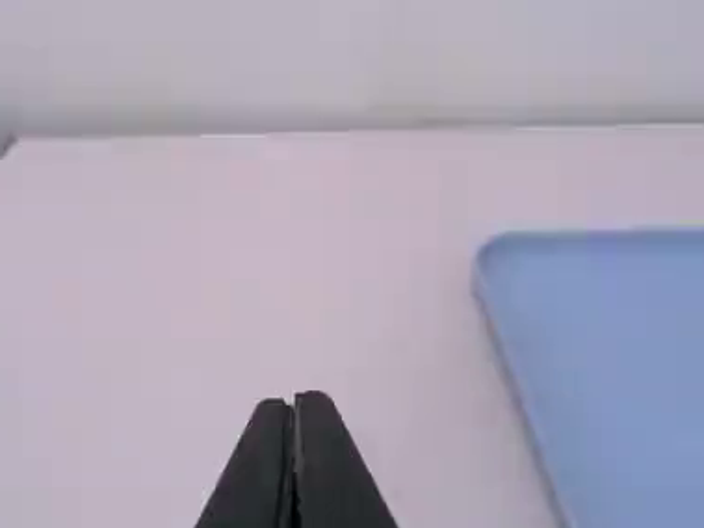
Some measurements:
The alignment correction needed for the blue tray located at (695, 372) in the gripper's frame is 194 millimetres to the right and 170 millimetres down.
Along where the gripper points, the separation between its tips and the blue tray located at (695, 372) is 203 millimetres.
